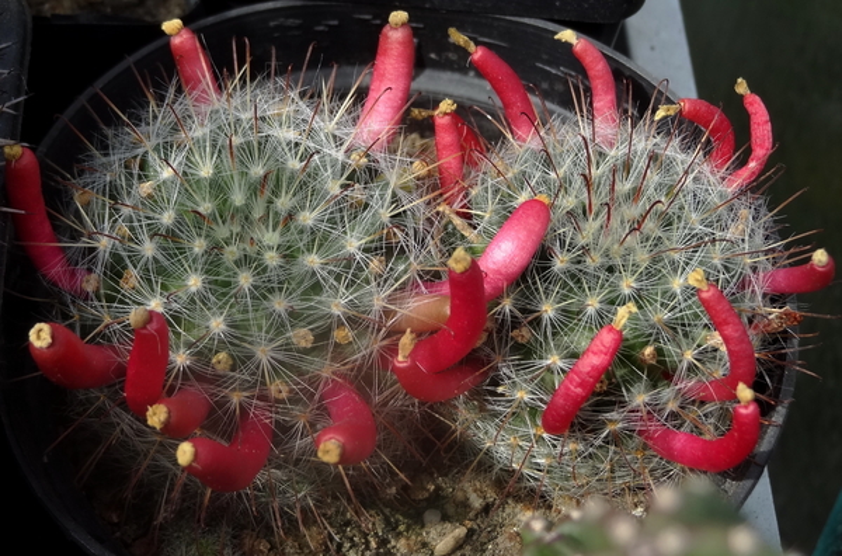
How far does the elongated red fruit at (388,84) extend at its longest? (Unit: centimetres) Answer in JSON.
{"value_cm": 1.8}

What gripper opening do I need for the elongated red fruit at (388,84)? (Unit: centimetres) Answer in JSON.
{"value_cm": 0.5}

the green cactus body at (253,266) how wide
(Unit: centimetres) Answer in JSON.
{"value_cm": 4.9}

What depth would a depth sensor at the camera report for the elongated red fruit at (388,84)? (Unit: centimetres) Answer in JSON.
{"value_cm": 15.4}

